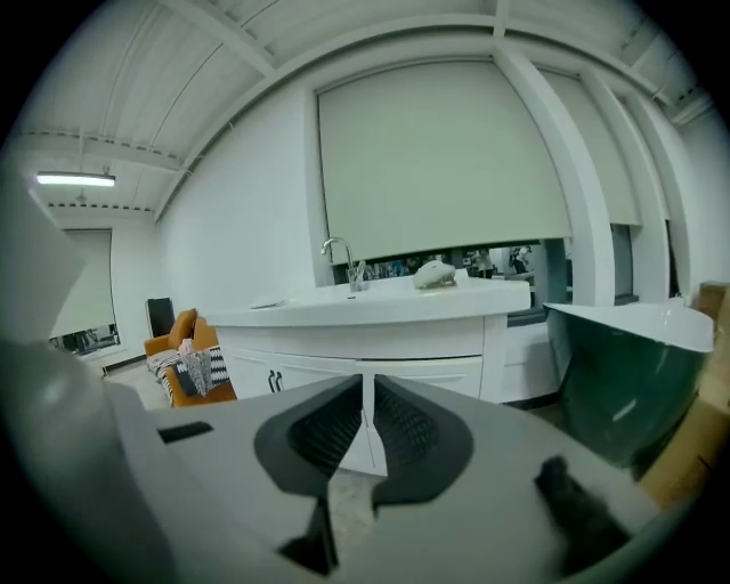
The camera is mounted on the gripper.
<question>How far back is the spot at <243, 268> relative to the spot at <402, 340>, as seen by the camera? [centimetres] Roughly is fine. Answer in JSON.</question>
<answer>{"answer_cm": 81}</answer>
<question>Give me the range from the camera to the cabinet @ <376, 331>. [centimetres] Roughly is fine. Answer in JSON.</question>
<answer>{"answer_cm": 38}</answer>
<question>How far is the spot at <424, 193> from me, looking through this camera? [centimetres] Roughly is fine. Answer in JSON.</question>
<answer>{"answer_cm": 91}</answer>
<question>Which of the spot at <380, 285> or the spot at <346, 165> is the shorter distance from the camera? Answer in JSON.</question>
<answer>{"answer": "spot at <380, 285>"}</answer>
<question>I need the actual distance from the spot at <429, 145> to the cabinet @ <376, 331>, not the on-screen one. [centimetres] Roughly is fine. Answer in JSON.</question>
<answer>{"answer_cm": 117}</answer>
